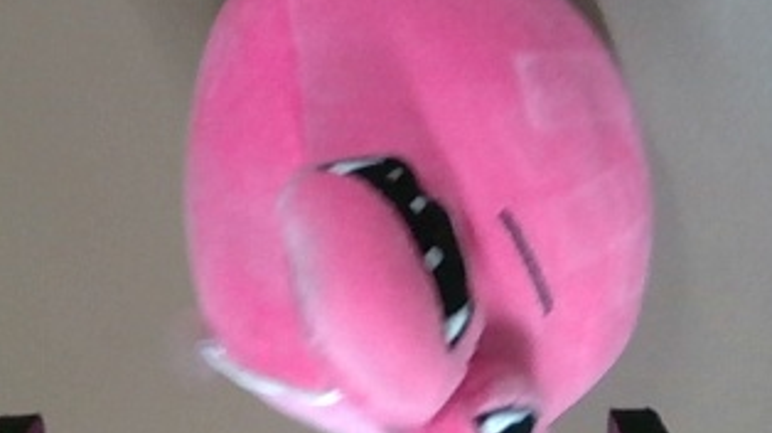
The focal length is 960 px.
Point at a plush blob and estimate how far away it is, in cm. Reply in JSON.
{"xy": [416, 188], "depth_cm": 22.9}
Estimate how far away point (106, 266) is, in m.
0.461
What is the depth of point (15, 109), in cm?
44.6
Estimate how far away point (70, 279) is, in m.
0.470
